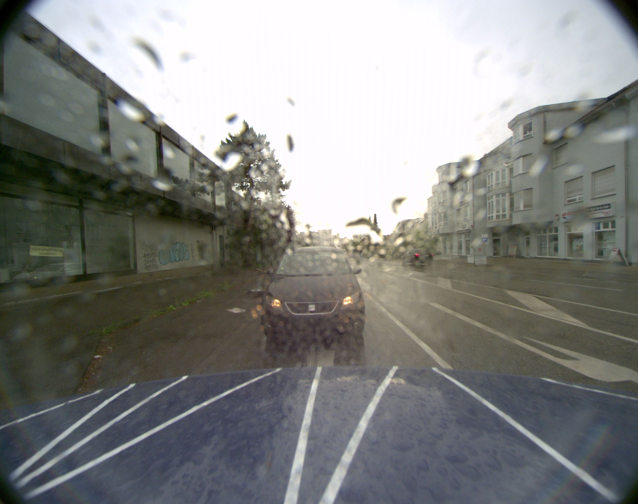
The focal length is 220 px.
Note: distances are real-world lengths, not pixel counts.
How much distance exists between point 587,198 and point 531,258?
7.16m

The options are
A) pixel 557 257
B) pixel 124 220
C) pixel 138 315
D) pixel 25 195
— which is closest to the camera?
pixel 138 315

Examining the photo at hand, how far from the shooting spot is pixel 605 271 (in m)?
11.9

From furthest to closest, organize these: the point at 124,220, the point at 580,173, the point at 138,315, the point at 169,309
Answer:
the point at 580,173 → the point at 124,220 → the point at 169,309 → the point at 138,315

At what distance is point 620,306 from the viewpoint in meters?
5.71

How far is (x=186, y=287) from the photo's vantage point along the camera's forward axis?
10149mm

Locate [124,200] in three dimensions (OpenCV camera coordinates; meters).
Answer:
(-7.29, -2.01, 8.36)

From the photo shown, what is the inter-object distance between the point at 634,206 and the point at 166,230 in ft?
84.4

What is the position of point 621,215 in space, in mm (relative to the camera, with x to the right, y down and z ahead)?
(17433, -2279, 12972)

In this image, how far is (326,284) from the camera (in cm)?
431

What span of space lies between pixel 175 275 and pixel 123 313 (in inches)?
290

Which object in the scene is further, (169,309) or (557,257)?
(557,257)

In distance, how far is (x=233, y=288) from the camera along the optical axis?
10291 mm

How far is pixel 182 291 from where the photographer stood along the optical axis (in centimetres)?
895

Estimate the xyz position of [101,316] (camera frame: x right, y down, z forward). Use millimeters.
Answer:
(-5467, 1550, 5601)

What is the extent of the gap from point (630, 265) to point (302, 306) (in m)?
19.9

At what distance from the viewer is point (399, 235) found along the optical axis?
233ft

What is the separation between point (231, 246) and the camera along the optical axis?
19.9 metres

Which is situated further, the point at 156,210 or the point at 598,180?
the point at 598,180

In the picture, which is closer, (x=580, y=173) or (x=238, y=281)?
(x=238, y=281)

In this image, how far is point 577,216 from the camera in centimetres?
1547

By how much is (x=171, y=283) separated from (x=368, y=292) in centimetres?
978

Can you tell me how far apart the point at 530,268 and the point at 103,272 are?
24.1m
